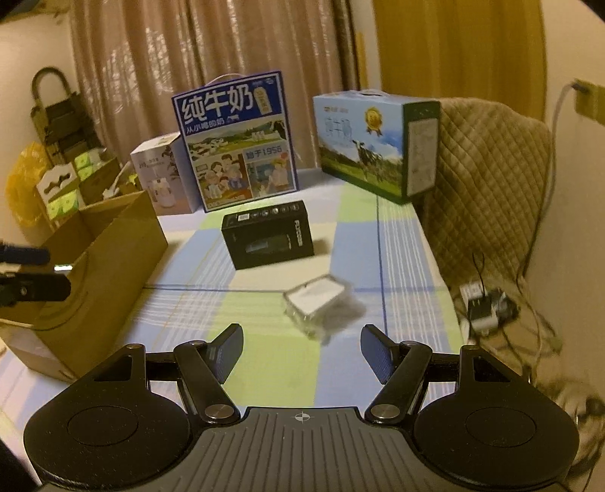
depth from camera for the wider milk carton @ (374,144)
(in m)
0.511 m.
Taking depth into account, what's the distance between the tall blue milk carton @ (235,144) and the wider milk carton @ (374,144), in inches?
11.3 in.
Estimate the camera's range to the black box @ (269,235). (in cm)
41.5 cm.
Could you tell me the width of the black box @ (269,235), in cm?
8.9 cm.
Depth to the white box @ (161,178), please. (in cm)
58.7 cm.
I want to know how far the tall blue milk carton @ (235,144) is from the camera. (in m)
0.548 m.
